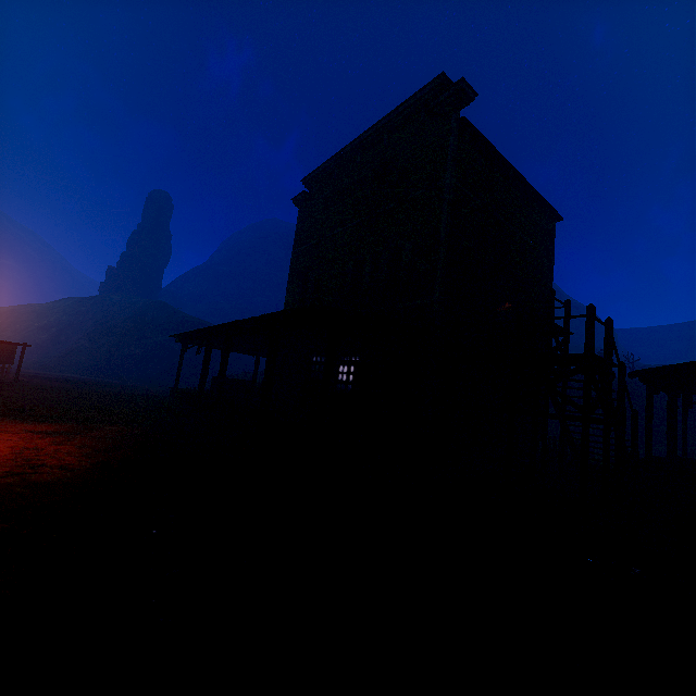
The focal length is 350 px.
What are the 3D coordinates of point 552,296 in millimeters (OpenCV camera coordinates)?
(6590, -1661, 11188)

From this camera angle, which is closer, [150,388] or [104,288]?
[150,388]

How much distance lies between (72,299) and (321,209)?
71.0 metres

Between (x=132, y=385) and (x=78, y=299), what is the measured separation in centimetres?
4377

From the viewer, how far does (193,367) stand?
4616cm

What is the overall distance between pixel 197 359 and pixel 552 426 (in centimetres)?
4197

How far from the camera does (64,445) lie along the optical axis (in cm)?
745

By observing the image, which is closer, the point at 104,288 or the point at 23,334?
the point at 23,334

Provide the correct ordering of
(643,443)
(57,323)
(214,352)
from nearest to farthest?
(643,443)
(214,352)
(57,323)

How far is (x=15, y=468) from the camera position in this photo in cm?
561

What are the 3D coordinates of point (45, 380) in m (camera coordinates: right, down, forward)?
(-21.91, 2.32, 25.17)

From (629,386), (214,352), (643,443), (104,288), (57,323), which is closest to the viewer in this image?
(643,443)

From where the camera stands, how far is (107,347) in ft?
151

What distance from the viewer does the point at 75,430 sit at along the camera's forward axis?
9094mm

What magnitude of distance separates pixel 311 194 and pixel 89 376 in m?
34.7

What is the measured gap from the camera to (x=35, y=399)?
1392cm

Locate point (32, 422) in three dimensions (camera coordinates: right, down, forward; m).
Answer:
(-8.57, 2.02, 9.44)

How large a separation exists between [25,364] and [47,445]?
166 feet

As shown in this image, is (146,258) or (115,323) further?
(146,258)

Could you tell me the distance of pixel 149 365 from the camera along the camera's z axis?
147ft

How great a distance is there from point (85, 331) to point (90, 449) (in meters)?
55.6

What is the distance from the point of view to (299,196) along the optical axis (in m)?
18.8

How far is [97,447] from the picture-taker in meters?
7.57
